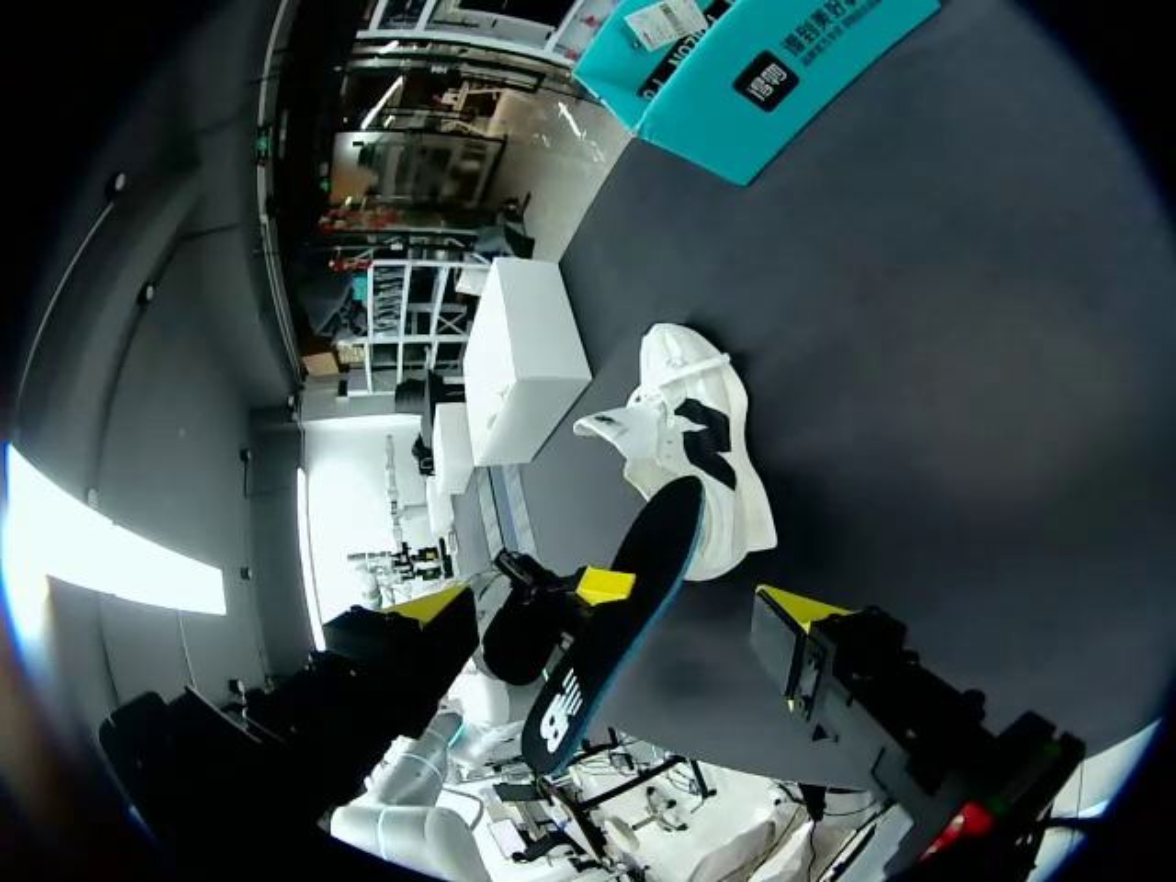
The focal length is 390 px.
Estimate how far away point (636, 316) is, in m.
0.541
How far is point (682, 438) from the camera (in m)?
0.358
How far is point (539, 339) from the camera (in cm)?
63.6
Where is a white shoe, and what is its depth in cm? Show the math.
Location: (680, 427)
Edges: (641, 381), (770, 547)
Apparent size = √((770 - 641)² + (547 - 381)²) = 210 px
Real size ≈ 21.3 cm
Depth = focal length · real size / apparent size = 390 · 21.3 / 210 = 39.6 cm
